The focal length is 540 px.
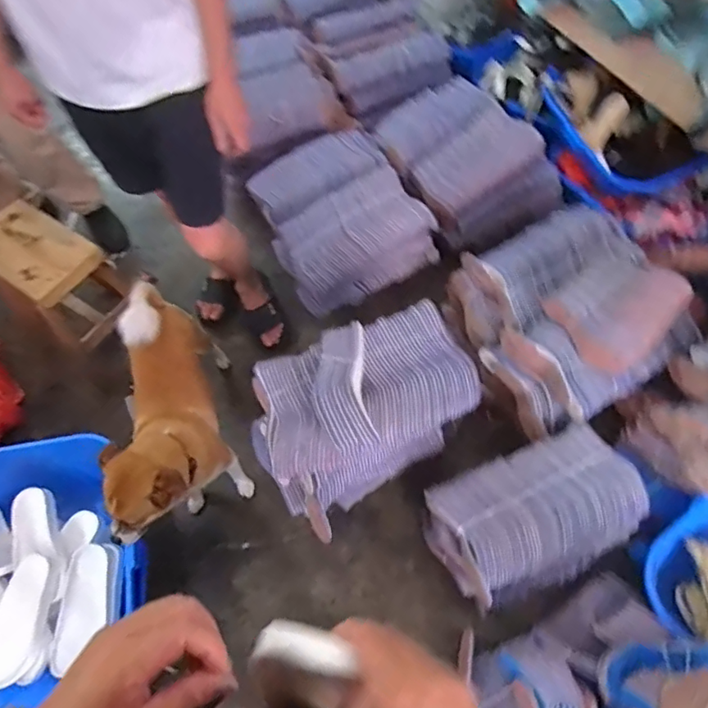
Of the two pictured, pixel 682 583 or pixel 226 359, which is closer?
pixel 682 583

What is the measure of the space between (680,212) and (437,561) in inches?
46.68

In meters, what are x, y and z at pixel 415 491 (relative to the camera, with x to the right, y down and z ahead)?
(0.157, 0.348, 1.362)

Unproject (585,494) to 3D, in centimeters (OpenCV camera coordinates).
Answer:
(47.7, 28.9, 110.6)

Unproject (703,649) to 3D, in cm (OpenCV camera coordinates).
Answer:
(66.7, 56.3, 102.5)

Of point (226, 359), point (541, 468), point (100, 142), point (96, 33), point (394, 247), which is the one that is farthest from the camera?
point (226, 359)

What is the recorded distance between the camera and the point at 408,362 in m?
1.08

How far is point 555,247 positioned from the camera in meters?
1.34

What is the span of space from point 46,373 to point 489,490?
1301 millimetres

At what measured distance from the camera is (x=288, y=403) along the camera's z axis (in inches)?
41.05

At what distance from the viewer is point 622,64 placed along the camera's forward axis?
1.60 metres

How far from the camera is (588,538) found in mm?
1183

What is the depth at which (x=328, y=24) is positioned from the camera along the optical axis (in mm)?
2123

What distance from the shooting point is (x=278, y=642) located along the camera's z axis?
38.8 centimetres

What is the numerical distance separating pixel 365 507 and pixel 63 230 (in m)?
1.08

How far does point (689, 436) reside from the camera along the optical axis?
1150 millimetres

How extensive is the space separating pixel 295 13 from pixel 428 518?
7.015 feet

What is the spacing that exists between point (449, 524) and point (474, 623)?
287mm

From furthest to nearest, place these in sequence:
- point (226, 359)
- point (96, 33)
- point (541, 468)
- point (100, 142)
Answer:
point (226, 359) → point (100, 142) → point (541, 468) → point (96, 33)

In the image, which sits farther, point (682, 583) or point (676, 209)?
point (676, 209)

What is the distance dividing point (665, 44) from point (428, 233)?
822 mm

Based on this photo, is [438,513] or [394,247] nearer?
[438,513]

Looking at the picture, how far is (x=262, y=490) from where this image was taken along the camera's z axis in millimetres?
1460
